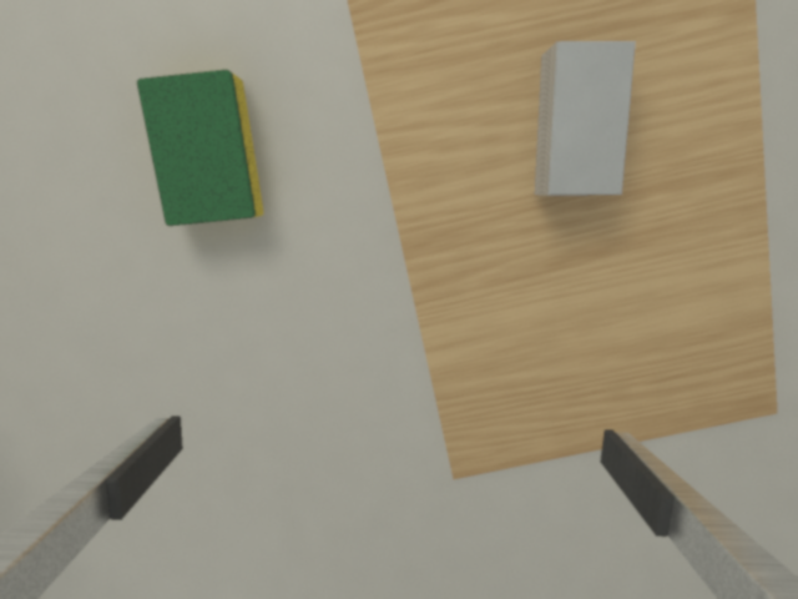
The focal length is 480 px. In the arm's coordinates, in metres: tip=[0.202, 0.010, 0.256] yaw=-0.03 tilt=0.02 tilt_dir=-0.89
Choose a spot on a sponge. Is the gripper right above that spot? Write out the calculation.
Sponge: at (201, 146)
Spot straight below the gripper: (393, 265)
Offset right in the image ~ -0.121 m
Offset up in the image ~ 0.074 m
Image right, in the arm's axes = (cos(yaw), sin(yaw)) = (cos(-0.03), sin(-0.03)) = (1.000, -0.030)
Image up, in the arm's axes = (-sin(yaw), cos(yaw)) = (0.030, 1.000)
Move = offset right * image right + offset up * image up = -0.121 * (1.000, -0.030) + 0.074 * (0.030, 1.000) = (-0.119, 0.078) m
New position = tip + move = (0.202, 0.010) + (-0.119, 0.078) = (0.083, 0.088) m
Distance to move = sqrt((-0.119)**2 + 0.078**2) = 0.142 m
Lined up (within 0.02 m)? 0.142 >= 0.02, so no
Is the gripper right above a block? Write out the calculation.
Block: at (584, 117)
Spot straight below the gripper: (393, 265)
Offset right in the image ~ 0.111 m
Offset up in the image ~ 0.098 m
Image right, in the arm's axes = (cos(yaw), sin(yaw)) = (cos(-0.03), sin(-0.03)) = (1.000, -0.030)
Image up, in the arm's axes = (-sin(yaw), cos(yaw)) = (0.030, 1.000)
Move = offset right * image right + offset up * image up = 0.111 * (1.000, -0.030) + 0.098 * (0.030, 1.000) = (0.114, 0.095) m
New position = tip + move = (0.202, 0.010) + (0.114, 0.095) = (0.316, 0.105) m
Distance to move = sqrt(0.114**2 + 0.095**2) = 0.148 m
Lined up (within 0.02 m)? 0.148 >= 0.02, so no
